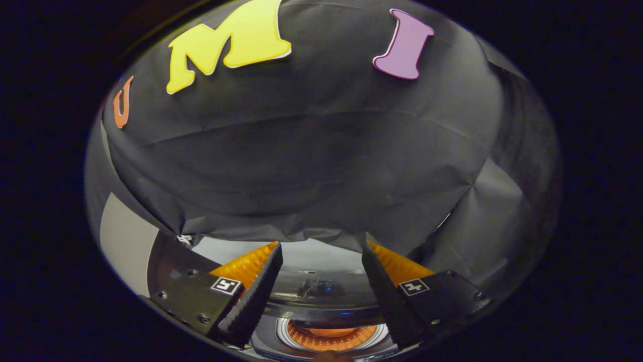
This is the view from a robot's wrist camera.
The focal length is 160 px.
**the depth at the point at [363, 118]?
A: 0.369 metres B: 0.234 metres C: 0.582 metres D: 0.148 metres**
A

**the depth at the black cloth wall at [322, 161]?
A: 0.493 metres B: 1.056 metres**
A

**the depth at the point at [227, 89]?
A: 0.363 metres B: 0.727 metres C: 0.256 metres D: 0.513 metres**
C

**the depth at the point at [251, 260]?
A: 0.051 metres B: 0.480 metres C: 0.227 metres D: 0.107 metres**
D

